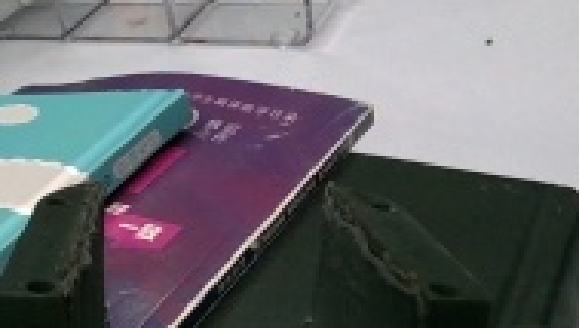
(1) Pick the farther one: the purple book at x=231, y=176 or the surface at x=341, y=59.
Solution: The surface at x=341, y=59
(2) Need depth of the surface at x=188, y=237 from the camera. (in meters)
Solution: Roughly 0.170 m
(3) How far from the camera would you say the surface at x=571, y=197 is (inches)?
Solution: Roughly 7.0 in
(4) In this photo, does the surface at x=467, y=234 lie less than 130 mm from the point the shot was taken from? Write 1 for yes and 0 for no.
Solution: 0
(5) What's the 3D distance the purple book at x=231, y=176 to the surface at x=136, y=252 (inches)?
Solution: Roughly 1.5 in
